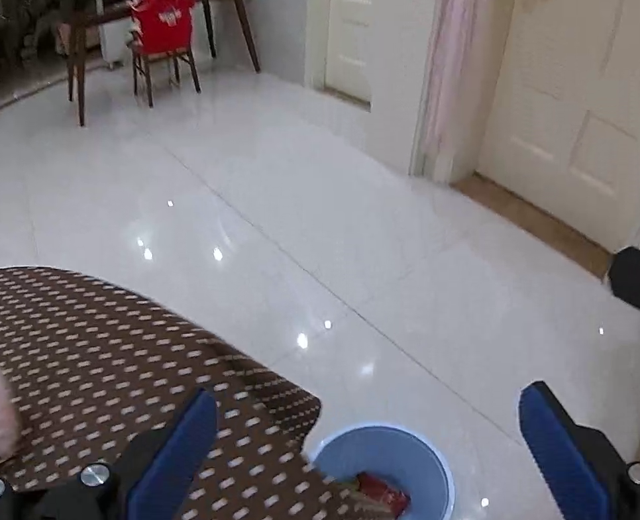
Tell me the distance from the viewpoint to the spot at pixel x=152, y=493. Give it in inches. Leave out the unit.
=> 2.9
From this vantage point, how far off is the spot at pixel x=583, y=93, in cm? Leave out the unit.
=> 123.1
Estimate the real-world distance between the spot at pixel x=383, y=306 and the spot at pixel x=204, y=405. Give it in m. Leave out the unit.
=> 1.119
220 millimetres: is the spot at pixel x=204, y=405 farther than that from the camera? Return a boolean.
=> False
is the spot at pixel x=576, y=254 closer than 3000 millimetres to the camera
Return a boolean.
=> True
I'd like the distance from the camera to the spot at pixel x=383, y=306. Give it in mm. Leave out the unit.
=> 1197
